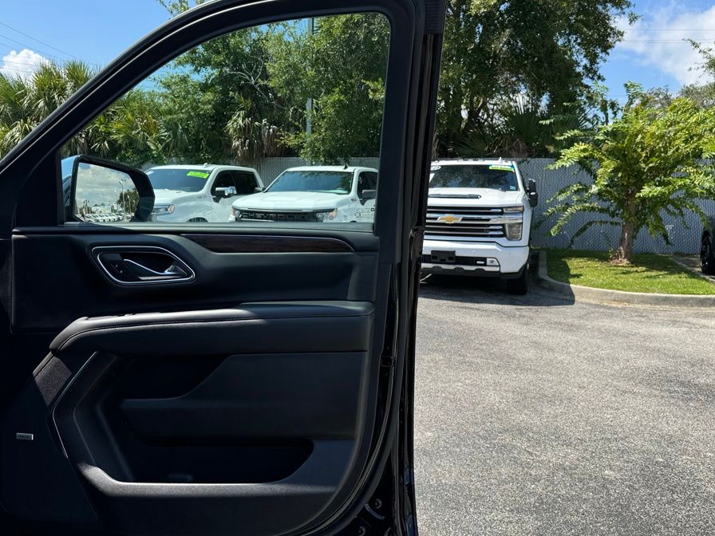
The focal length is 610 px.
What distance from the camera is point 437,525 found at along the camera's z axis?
3.07 meters

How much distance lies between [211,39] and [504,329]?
19.7 ft

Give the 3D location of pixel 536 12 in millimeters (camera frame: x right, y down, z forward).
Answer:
(4254, -6072, 14410)

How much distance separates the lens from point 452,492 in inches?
133

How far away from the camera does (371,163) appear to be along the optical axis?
1.85 metres

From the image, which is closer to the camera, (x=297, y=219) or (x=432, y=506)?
(x=297, y=219)

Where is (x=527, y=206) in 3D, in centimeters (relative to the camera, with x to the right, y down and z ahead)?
(258, -93, 929)

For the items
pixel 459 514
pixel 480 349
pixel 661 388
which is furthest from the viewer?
pixel 480 349

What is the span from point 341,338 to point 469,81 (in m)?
14.3

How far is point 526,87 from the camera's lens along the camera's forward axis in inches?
651

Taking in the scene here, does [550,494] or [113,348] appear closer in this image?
[113,348]

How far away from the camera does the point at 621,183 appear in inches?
443

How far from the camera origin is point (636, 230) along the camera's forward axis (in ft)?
38.5

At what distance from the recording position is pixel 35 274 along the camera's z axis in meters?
1.85

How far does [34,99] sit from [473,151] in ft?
35.7

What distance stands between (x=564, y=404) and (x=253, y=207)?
361 centimetres

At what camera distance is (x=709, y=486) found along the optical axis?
3.49 meters

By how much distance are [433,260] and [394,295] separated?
299 inches

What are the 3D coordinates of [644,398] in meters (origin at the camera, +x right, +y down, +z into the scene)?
(2.31, 1.05, 4.94)

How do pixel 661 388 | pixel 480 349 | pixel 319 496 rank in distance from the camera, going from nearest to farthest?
pixel 319 496, pixel 661 388, pixel 480 349

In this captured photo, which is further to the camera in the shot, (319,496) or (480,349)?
(480,349)

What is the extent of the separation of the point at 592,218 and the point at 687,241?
90.4 inches

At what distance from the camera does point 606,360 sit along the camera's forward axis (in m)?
6.03
